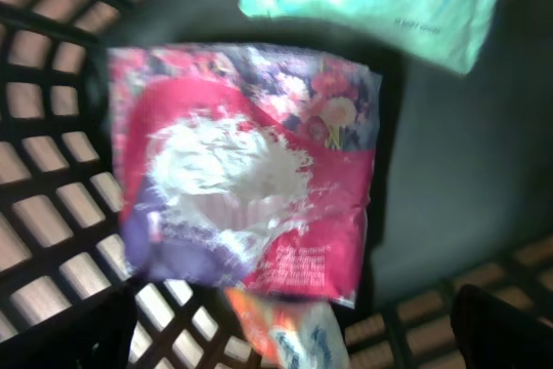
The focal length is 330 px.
Work out whether, in its camera frame, the gripper shifts up or down to point straight at the bag at (437, 29).
A) down B) up
B
What lateral offset separates the bag at (437, 29) from the gripper's fingertips?
A) right: 68 millimeters B) left: 68 millimeters
A
how much further does the gripper need to advance to be level with the bag at (437, 29)
A) 98 millimeters B) 57 millimeters
A
